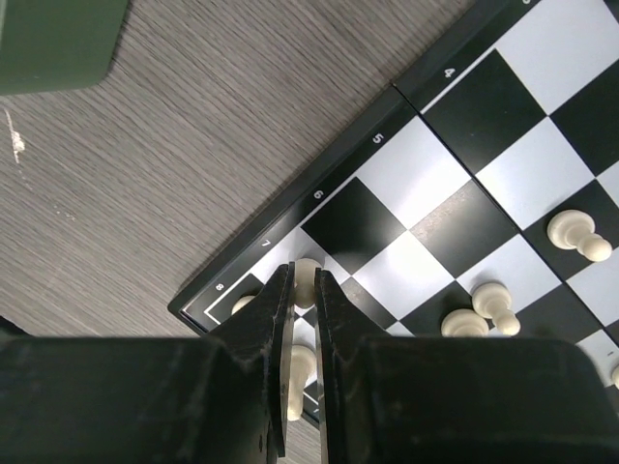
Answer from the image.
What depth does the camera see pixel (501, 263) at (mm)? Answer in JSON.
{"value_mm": 156}
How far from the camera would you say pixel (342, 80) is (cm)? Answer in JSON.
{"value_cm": 15.0}
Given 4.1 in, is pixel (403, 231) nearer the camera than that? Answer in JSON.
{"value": false}
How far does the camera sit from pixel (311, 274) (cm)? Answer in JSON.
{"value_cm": 15.3}
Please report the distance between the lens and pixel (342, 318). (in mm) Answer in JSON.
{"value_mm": 92}
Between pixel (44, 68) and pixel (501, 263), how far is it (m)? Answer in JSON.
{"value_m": 0.179}
